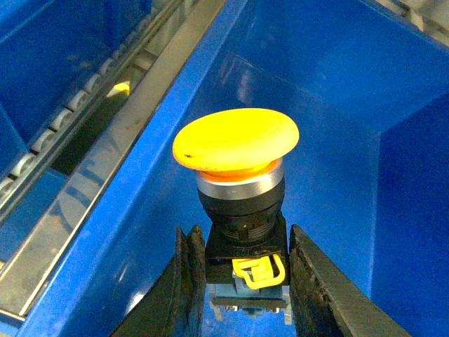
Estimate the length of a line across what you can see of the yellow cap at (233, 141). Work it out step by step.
Actual size: about 3.7 cm
Opposite edges: (173, 152), (298, 131)
Apparent size = sqrt((298 - 173)^2 + (152 - 131)^2) = 127 px
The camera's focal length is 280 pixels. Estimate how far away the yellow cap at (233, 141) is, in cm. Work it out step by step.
Distance = focal length * actual size / apparent size = 280 * 3.7 / 127 = 8.2 cm
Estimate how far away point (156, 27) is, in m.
0.49
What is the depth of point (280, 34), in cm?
41.7
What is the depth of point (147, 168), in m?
0.16
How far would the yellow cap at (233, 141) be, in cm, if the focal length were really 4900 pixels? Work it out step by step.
Distance = focal length * actual size / apparent size = 4900 * 3.7 / 127 = 142.8 cm
